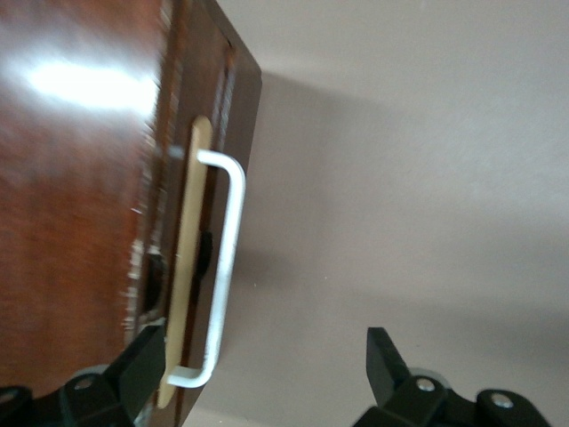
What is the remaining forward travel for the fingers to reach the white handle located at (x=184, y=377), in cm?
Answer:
7.2 centimeters
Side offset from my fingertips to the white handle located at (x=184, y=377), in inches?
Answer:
left: 2.5 inches
